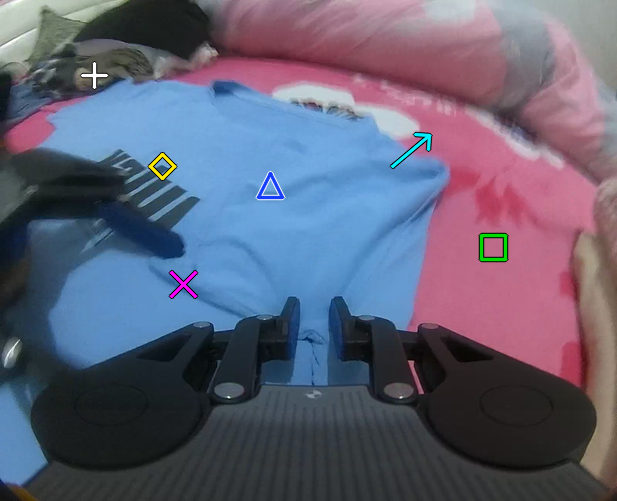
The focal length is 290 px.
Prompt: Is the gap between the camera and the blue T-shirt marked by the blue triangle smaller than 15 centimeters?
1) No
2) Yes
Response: 1

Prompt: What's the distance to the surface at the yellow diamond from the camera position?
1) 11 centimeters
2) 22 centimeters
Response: 2

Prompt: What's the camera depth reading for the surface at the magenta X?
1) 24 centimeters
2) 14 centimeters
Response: 2

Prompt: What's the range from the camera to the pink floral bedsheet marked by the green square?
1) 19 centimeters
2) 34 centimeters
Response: 1

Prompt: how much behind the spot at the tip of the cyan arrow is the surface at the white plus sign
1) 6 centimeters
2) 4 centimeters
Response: 1

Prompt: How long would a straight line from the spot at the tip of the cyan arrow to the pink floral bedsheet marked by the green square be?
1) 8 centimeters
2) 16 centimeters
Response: 2

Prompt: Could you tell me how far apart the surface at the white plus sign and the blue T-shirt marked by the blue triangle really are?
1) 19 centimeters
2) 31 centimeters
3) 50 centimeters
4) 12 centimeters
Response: 3

